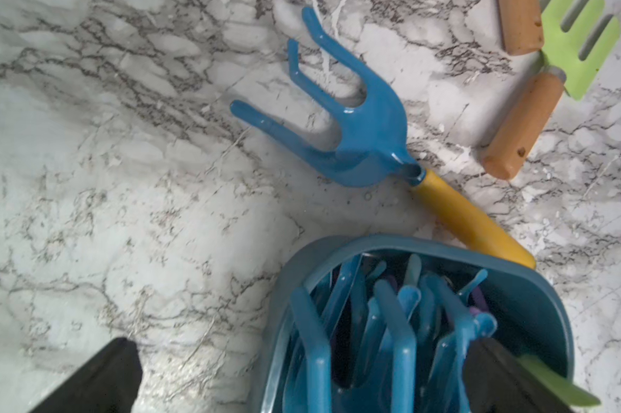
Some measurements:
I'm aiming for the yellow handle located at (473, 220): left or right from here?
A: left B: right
B

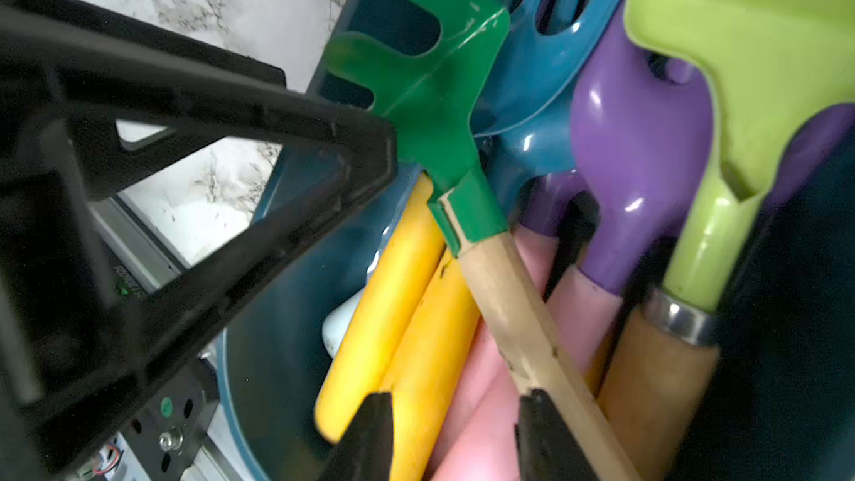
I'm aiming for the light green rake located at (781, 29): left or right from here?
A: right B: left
A

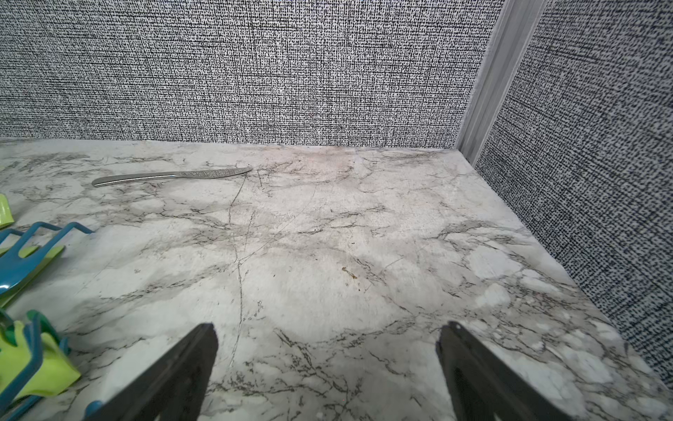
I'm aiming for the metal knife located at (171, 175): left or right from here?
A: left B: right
A

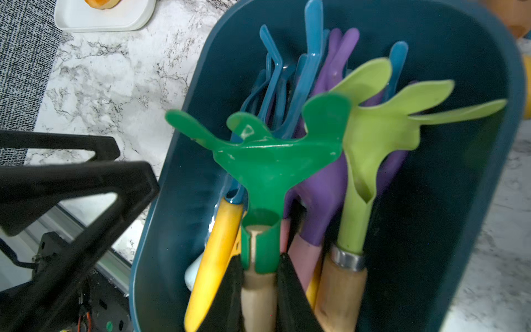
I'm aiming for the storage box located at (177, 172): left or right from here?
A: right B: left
B

